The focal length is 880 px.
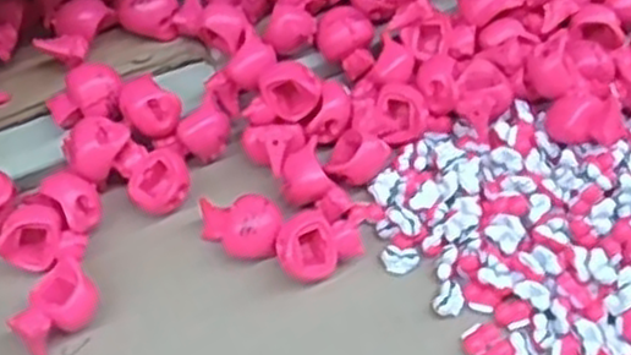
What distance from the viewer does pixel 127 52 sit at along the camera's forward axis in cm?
38.3

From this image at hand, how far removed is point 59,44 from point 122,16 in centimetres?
3.2

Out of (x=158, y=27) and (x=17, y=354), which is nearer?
(x=17, y=354)

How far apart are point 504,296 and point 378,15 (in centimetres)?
13.9

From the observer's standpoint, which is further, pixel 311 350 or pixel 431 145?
pixel 431 145

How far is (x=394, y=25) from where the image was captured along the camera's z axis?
0.389 meters

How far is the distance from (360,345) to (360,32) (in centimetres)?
13.7

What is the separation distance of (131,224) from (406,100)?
0.126 metres

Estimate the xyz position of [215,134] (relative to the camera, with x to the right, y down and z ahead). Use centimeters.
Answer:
(-4.1, -1.8, 36.4)

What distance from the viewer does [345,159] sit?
1.195ft

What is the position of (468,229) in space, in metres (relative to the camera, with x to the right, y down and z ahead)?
(0.060, 0.020, 0.347)

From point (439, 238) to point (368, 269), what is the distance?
0.031m

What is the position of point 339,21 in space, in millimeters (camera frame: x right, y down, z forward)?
(10, -68, 383)

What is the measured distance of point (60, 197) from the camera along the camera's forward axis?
1.100ft

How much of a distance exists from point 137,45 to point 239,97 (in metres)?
0.051

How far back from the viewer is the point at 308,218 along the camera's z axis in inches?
13.38

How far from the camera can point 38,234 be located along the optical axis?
338 mm

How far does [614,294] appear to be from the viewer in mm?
333

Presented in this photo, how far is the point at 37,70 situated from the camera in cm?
37.6

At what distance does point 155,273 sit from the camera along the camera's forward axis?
34.5 centimetres
